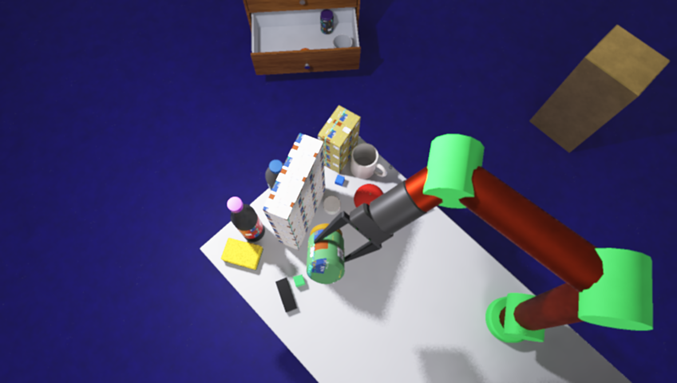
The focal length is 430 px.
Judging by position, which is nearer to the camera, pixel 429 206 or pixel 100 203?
pixel 429 206

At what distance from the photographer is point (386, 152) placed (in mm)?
2103

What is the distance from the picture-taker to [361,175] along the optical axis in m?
1.17

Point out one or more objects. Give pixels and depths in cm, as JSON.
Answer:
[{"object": "sponge", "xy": [242, 253], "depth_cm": 108.2}, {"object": "block", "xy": [286, 294], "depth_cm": 106.1}, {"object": "cylinder", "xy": [331, 205], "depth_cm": 113.8}, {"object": "box", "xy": [297, 191], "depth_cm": 86.2}]

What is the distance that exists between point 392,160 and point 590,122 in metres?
0.88

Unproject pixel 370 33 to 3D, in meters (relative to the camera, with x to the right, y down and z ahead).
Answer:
(0.171, -0.859, 2.340)

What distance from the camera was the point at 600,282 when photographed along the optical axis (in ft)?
1.82

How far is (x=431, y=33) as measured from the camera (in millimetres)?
2342

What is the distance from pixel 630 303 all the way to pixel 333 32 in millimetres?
1876

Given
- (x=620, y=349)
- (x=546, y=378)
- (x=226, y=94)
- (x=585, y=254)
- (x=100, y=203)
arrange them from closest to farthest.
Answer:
(x=585, y=254) < (x=546, y=378) < (x=620, y=349) < (x=100, y=203) < (x=226, y=94)

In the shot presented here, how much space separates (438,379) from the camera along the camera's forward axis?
3.339ft

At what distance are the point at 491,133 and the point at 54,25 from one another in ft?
7.82

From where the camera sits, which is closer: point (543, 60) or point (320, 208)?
point (320, 208)

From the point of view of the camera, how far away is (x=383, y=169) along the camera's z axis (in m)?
1.12

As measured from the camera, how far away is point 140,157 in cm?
208.1

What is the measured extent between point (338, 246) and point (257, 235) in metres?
0.38

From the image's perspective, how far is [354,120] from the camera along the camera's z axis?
104.9cm

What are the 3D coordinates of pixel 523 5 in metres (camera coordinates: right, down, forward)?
(1.033, -1.042, 2.414)
